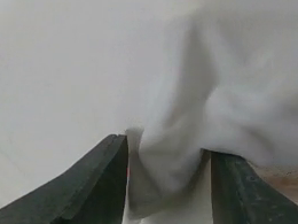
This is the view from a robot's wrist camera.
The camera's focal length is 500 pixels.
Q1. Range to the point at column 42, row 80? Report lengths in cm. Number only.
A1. 16.7

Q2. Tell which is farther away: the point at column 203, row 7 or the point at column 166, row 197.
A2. point at column 166, row 197

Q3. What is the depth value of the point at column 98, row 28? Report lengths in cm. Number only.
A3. 13.9

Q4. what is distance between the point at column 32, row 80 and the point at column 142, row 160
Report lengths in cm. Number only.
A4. 5.4

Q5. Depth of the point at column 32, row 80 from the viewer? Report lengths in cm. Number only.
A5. 17.0

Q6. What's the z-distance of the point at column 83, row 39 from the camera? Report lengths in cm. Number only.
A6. 14.6

